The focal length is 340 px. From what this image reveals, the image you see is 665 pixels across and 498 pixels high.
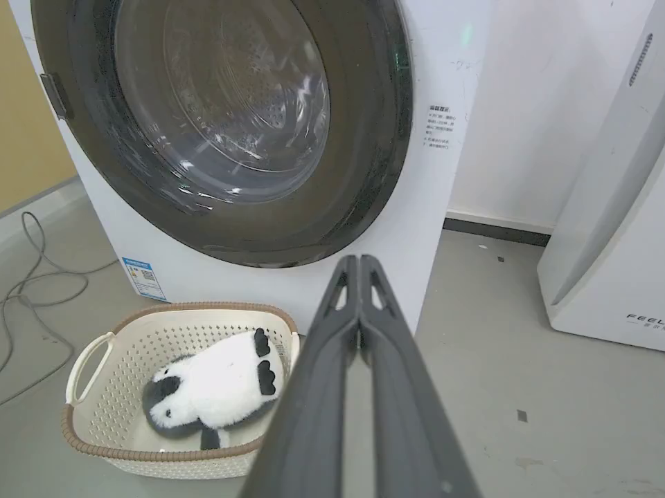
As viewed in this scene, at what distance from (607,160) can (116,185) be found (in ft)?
2.75

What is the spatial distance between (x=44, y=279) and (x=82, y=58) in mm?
670

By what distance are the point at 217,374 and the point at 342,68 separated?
1.487ft

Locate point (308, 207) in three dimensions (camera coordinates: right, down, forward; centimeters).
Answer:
(-3.2, -5.6, 45.9)

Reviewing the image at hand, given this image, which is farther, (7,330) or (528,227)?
(528,227)

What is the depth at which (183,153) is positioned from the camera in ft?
1.77

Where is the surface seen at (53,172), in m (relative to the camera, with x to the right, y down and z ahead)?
(-0.868, -0.239, 1.082)

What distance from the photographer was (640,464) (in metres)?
0.51

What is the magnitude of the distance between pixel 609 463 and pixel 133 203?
0.88 meters

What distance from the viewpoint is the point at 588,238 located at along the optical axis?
61.2cm

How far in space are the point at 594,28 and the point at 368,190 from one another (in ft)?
2.22

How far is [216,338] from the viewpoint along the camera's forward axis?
0.63 meters

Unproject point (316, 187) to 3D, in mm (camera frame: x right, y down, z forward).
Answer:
(-20, -79, 440)

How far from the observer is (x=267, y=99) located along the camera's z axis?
1.518 feet

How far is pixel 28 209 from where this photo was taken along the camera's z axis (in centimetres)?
104.7

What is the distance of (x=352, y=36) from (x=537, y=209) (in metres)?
0.80

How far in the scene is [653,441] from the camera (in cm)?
53.6

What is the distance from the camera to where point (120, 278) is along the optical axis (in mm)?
876

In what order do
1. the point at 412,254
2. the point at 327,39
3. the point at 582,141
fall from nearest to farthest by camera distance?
the point at 327,39
the point at 412,254
the point at 582,141

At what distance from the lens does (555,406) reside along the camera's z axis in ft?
1.96

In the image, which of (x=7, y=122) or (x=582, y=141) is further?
(x=7, y=122)

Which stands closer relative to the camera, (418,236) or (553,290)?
(418,236)

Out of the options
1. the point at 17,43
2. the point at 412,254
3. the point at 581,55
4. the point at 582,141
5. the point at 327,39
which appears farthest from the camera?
the point at 17,43
